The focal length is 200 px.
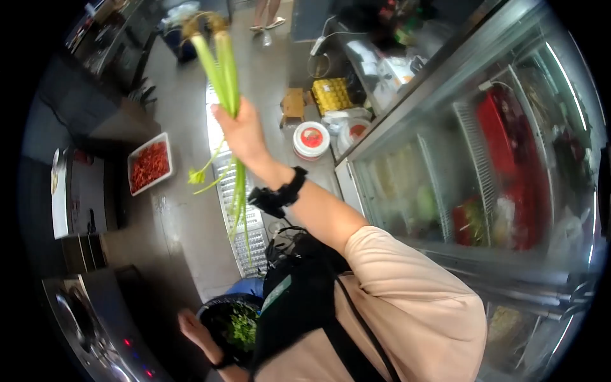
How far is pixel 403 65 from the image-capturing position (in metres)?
0.529

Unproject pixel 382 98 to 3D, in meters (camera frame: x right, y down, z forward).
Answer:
(0.258, -0.363, 0.673)

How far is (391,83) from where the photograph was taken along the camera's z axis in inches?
21.73

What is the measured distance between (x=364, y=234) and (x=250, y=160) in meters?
0.217

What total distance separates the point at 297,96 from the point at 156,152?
4.355 ft

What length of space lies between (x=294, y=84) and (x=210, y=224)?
4.102 ft

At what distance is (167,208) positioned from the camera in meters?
1.342

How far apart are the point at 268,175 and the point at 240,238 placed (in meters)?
1.269

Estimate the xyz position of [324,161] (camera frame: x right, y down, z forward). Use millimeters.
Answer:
(64, -233, 1565)

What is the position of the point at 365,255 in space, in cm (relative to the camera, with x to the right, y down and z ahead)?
(7.3, 9.6, 27.6)

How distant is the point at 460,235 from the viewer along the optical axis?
58.8cm

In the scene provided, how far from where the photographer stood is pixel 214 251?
4.427 feet

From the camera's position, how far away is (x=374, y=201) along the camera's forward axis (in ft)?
3.608

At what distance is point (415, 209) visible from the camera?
867 millimetres

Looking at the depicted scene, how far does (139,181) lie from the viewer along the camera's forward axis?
119.7cm

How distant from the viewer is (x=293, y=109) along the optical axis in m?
1.348

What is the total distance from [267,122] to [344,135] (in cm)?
74.5
